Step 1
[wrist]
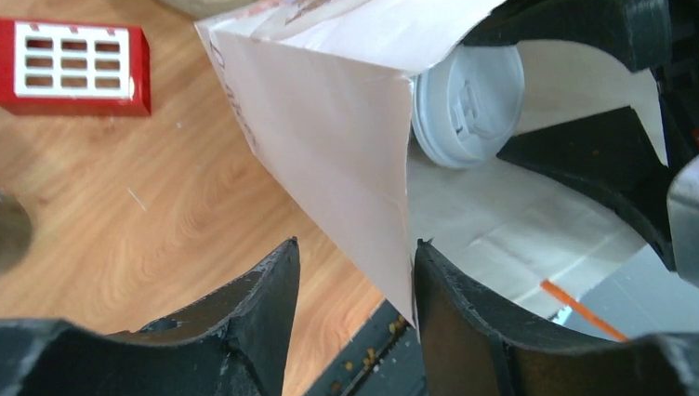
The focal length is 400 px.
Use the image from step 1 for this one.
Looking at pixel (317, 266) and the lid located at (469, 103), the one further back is pixel (317, 266).
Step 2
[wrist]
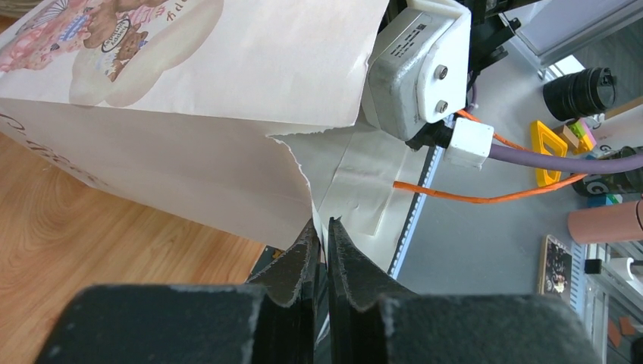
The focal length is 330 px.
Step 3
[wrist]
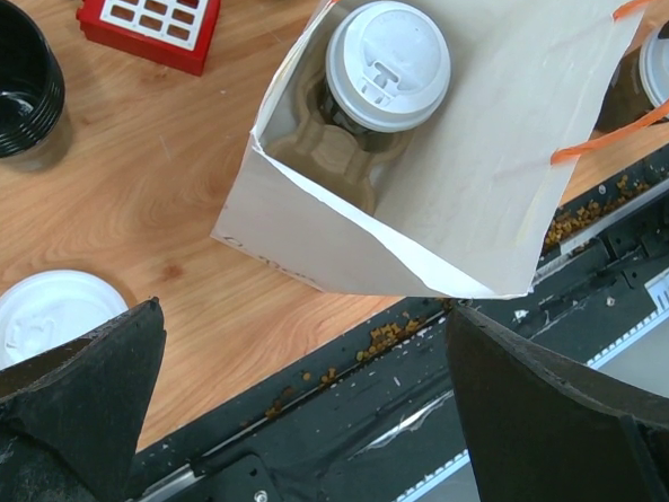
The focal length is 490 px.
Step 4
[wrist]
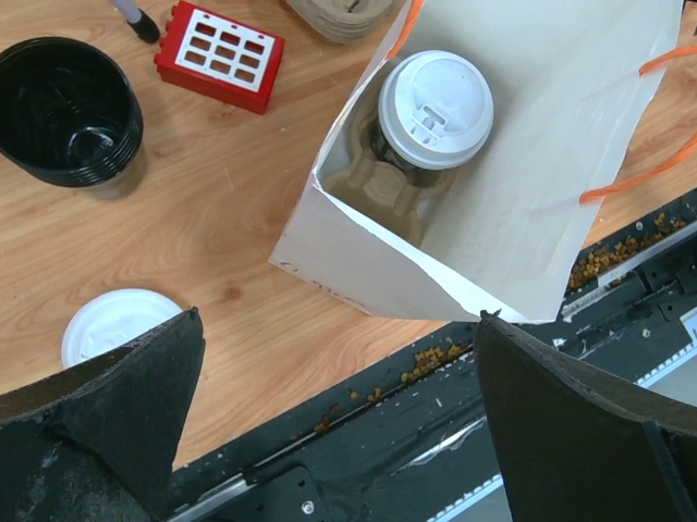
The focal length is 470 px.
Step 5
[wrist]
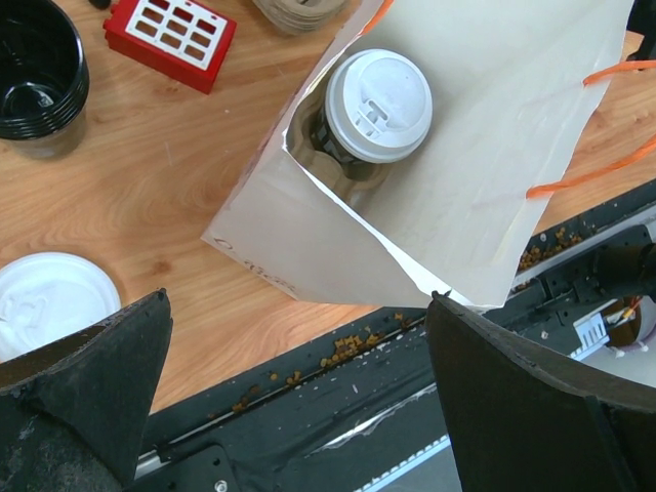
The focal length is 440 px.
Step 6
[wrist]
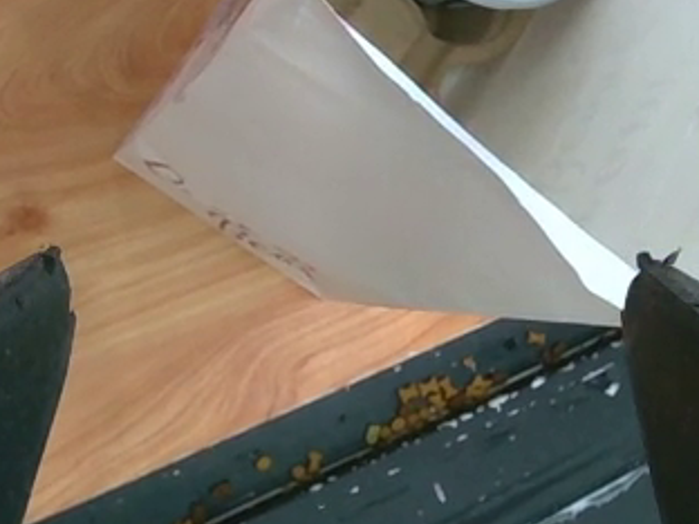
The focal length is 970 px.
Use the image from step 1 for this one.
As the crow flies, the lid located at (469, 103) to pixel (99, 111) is 10.9 in.
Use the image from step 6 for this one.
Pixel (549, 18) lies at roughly 15.6 in from the camera.
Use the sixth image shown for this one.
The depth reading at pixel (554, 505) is 18.7 in.
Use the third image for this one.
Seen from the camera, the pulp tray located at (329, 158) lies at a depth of 16.0 in.
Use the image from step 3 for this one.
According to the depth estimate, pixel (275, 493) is 15.6 in from the camera.
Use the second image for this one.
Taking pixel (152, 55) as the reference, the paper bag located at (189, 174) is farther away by 1.1 in.
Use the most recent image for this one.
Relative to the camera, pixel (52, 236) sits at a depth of 15.7 in.
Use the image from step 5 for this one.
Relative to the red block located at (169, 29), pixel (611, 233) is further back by 8.9 in.
